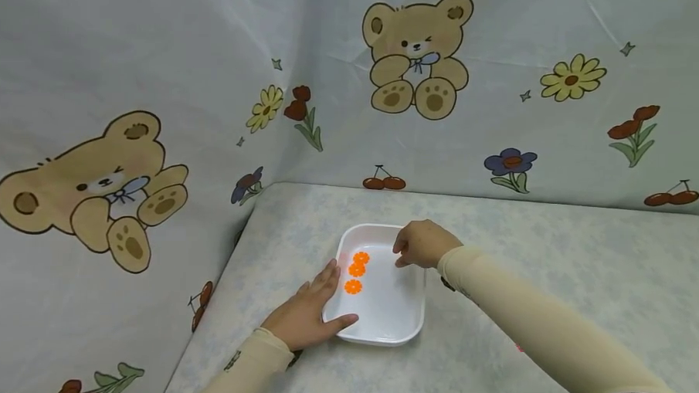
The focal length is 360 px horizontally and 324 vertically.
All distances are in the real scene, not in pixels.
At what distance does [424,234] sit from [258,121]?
0.318m

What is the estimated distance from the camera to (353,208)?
0.823 metres

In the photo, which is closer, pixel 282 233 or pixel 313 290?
pixel 313 290

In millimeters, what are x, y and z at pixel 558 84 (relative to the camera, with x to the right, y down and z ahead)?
(325, -192, 555)

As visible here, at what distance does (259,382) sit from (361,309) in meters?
0.212

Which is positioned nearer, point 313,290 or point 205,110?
point 205,110

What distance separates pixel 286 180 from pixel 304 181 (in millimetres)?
45

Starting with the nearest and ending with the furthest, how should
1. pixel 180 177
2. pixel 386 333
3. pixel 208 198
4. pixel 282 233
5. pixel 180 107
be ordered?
pixel 180 107
pixel 180 177
pixel 386 333
pixel 208 198
pixel 282 233

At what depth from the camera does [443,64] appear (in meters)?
0.601

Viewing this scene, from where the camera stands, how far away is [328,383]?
0.551m

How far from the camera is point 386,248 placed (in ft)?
2.389

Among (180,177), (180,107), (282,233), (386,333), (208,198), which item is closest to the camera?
(180,107)

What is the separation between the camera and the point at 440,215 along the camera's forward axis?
78.1cm

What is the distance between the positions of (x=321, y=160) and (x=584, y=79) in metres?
0.510

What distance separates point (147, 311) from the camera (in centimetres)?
49.9

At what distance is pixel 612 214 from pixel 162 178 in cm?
85.7

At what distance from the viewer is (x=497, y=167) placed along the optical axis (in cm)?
72.3

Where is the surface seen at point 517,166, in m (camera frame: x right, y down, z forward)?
(0.342, -0.067, 0.717)

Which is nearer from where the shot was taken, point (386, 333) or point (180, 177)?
point (180, 177)

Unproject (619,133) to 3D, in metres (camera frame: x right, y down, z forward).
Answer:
(0.482, -0.126, 0.622)

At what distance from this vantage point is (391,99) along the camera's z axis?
672 millimetres

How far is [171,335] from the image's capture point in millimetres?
570

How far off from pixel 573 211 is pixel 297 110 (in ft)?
2.083
